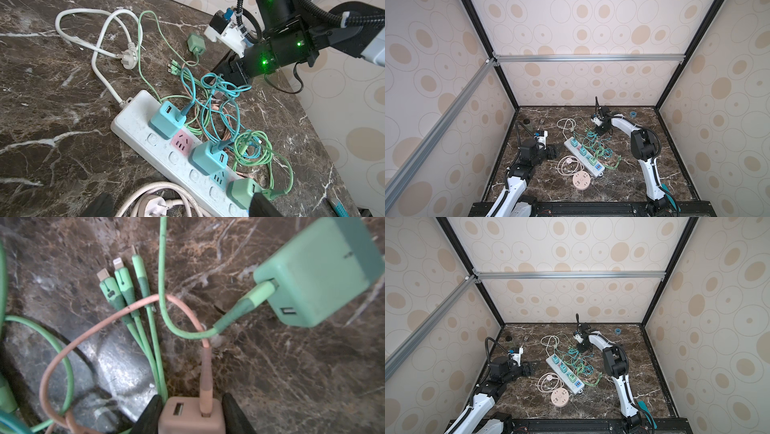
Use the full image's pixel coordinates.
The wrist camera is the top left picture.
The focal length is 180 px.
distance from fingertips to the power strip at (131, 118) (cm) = 19
